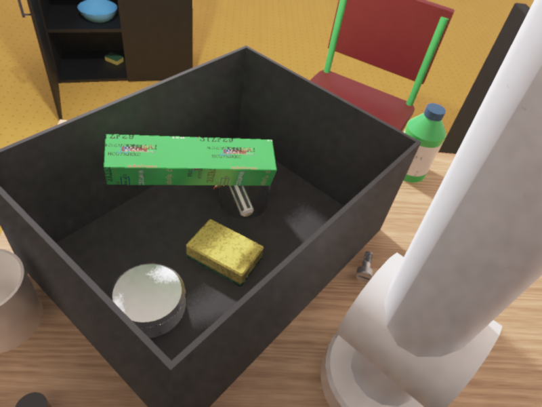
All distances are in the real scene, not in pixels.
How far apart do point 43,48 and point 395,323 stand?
80.21 inches

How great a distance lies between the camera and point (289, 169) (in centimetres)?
73.7

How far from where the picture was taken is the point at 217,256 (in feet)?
1.856

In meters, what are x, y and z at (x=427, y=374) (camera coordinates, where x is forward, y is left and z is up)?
(0.366, -0.129, -0.141)

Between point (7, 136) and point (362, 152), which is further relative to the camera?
point (7, 136)

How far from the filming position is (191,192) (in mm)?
674

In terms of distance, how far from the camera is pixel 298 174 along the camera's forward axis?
28.69 inches

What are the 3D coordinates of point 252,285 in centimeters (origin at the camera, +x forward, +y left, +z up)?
(57.5, 2.4, -10.6)

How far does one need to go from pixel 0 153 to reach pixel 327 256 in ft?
1.185

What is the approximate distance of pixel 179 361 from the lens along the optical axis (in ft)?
1.070

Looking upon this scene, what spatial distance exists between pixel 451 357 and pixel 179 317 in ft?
0.981

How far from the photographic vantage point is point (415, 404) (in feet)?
1.516

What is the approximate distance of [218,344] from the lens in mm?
374

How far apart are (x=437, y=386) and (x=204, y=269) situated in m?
0.320

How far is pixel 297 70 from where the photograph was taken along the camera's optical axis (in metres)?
2.799

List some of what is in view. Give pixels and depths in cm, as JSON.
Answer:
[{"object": "bolt", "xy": [364, 269], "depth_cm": 59.0}, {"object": "can", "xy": [150, 298], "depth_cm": 50.6}, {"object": "sponge", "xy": [224, 252], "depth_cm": 57.1}, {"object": "box", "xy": [188, 161], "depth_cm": 50.2}]

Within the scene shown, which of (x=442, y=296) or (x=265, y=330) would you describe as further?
(x=265, y=330)

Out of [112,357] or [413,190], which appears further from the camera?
[413,190]
